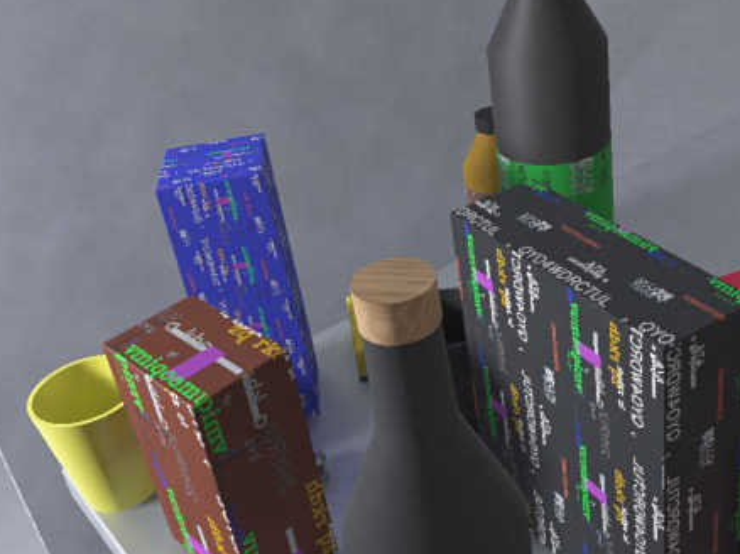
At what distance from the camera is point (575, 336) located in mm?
489

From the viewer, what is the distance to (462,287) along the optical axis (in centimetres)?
58.5

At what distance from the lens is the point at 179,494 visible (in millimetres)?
620

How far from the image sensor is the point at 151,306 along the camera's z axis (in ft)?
3.709

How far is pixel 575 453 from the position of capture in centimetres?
53.6

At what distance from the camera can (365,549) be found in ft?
1.249

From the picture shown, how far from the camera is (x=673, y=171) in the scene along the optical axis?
101.3 cm

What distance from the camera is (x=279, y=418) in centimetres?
57.4

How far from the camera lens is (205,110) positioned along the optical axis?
42.66 inches
